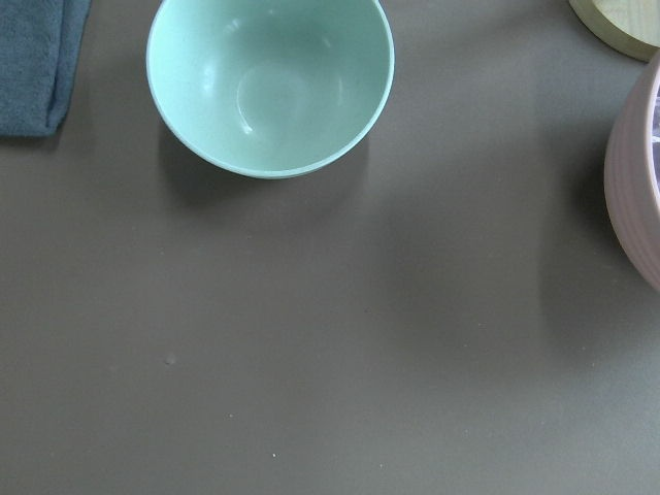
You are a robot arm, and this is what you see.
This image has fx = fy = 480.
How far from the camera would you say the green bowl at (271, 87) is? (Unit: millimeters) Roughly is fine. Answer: 308 millimeters.
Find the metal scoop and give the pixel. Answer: There isn't a metal scoop in this view.
